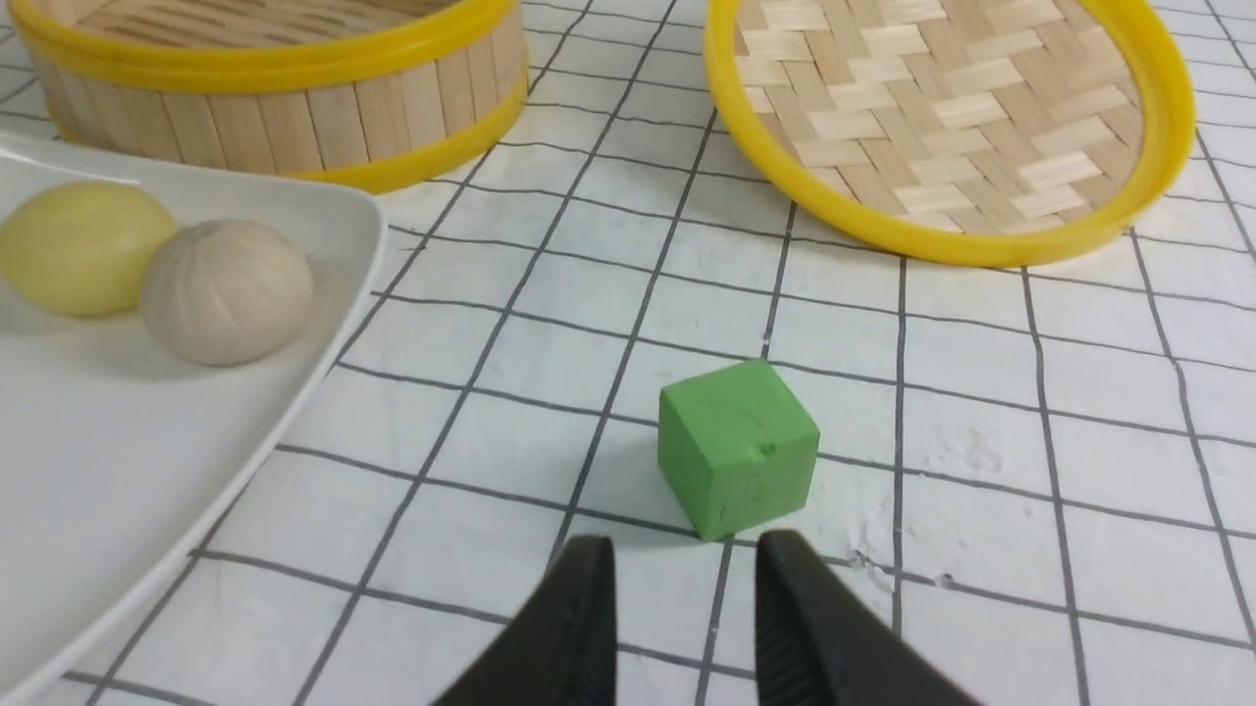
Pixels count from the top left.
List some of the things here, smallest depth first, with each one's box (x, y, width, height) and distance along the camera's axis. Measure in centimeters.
green cube: [657, 360, 162, 180]; 23.9 cm
white tray: [0, 134, 387, 572]; 27.3 cm
beige round food: [140, 220, 174, 146]; 27.9 cm
yellow potato: [0, 181, 177, 137]; 29.6 cm
yellow bamboo steamer basket: [9, 0, 519, 193]; 35.9 cm
yellow bamboo steamer basket: [705, 0, 489, 267]; 40.8 cm

